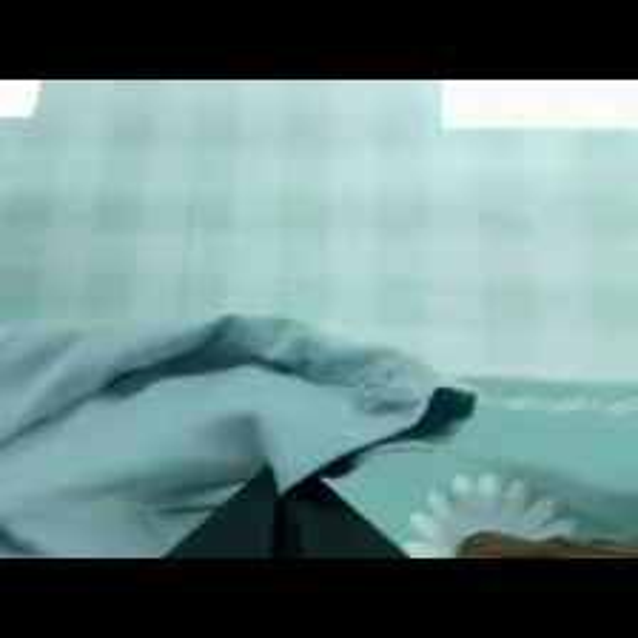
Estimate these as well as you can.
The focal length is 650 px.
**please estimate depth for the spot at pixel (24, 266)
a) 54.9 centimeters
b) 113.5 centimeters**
a

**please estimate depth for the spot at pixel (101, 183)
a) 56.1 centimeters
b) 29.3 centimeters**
a

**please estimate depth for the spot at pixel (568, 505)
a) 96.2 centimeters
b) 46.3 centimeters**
b

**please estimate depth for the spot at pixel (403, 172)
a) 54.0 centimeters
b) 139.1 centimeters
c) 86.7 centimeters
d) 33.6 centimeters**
a

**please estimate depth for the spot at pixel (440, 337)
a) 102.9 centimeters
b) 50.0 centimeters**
b

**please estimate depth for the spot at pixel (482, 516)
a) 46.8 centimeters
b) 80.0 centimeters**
a

